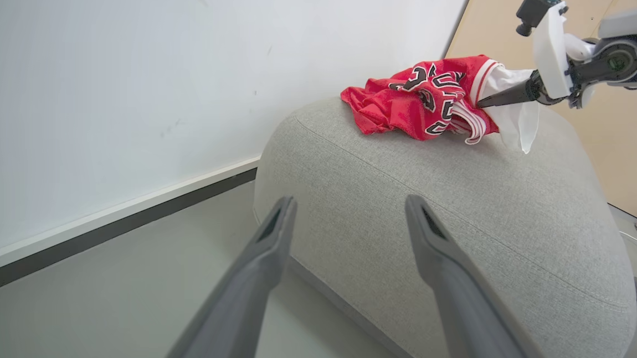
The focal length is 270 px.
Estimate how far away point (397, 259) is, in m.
0.34
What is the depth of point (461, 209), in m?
0.32
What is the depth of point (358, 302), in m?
0.40
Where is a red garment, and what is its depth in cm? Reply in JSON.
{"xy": [421, 102], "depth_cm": 36.7}
